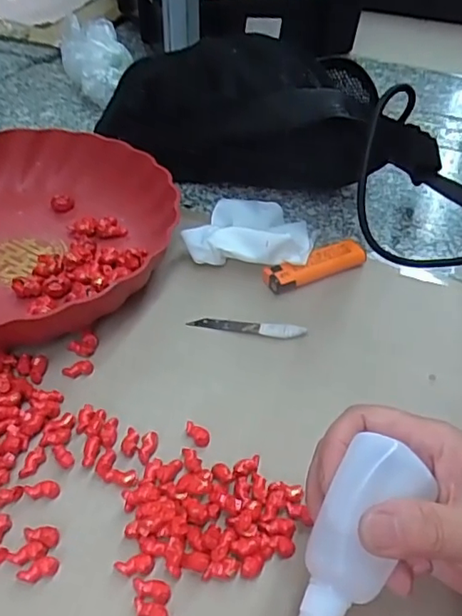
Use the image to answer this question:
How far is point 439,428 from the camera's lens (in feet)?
0.79

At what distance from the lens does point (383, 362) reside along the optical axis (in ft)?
1.22

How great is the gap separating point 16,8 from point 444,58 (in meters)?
0.89

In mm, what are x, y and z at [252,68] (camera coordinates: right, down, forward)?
(18, -200, 473)

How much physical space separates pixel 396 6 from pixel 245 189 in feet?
2.01

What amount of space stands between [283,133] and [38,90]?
1.302ft

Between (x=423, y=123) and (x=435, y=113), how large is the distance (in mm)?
30

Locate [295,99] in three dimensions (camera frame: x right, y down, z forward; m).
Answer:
(0.051, -0.163, 0.443)

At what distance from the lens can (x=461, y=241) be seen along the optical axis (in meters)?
0.48

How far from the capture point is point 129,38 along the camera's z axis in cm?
87.4

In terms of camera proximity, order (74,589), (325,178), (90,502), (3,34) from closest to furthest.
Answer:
(74,589) < (90,502) < (325,178) < (3,34)

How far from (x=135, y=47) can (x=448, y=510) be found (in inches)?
32.13

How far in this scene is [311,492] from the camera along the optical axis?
0.24m

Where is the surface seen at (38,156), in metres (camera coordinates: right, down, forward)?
(-0.173, -0.136, 0.513)

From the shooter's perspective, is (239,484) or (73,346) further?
(73,346)

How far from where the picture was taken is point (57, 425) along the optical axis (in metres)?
0.32

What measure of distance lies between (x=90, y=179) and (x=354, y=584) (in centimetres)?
41.3

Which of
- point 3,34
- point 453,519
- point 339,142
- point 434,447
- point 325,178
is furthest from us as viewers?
point 3,34

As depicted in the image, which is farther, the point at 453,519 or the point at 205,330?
the point at 205,330

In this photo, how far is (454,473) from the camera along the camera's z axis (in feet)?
0.75

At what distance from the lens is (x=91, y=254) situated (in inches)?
17.20

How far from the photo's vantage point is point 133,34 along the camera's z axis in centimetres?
86.2

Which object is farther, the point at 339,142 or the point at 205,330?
the point at 339,142
